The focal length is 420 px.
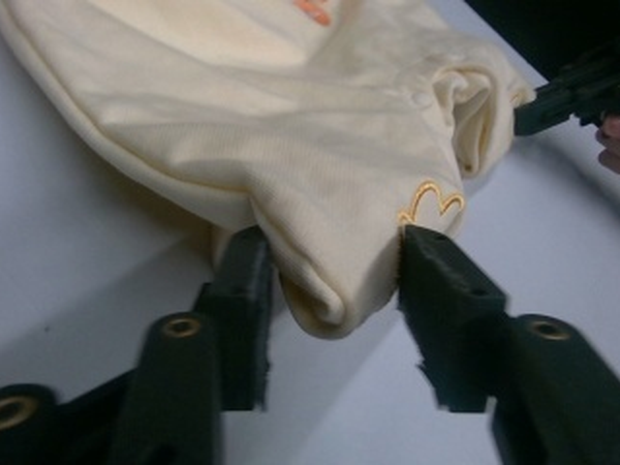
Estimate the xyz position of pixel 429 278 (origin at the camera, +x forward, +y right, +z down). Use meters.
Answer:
(0.086, 0.024, 0.009)

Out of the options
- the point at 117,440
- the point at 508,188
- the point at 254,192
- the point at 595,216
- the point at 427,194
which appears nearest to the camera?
the point at 117,440

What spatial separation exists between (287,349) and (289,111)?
0.090 metres

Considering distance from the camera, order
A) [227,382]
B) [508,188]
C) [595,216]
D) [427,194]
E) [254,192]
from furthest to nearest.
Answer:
[595,216] > [508,188] > [427,194] > [254,192] > [227,382]

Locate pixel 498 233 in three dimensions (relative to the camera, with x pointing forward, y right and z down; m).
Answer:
(0.264, 0.118, 0.001)

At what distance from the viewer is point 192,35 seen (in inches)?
7.60

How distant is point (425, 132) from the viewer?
6.39 inches

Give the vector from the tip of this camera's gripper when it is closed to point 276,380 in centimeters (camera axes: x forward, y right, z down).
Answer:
(2.5, -1.8, 4.1)

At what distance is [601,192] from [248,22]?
0.365 meters

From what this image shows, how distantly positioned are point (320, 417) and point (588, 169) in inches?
16.00

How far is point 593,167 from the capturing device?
0.428m

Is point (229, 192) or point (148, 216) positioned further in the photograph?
point (148, 216)

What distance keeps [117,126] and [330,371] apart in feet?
0.346

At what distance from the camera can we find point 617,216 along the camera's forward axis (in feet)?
1.269

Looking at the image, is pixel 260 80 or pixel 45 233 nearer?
pixel 45 233

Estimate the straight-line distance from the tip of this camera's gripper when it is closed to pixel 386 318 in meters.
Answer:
0.075

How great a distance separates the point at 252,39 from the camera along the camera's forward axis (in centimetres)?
21.2

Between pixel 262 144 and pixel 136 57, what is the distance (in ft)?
0.248

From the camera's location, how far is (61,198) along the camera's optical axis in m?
0.133

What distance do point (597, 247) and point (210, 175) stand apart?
0.336 m

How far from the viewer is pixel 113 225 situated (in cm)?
13.8

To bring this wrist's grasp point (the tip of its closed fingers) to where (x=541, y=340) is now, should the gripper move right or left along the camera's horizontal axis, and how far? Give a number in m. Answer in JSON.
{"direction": "right", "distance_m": 0.028}

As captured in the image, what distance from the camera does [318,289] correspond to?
9.2 cm

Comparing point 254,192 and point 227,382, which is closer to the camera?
point 227,382

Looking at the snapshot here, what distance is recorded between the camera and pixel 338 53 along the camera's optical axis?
0.233m

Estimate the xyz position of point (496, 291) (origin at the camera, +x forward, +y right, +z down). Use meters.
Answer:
(0.074, 0.033, 0.010)

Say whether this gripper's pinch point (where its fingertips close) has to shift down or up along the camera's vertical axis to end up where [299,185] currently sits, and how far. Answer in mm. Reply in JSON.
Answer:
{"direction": "up", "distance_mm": 19}
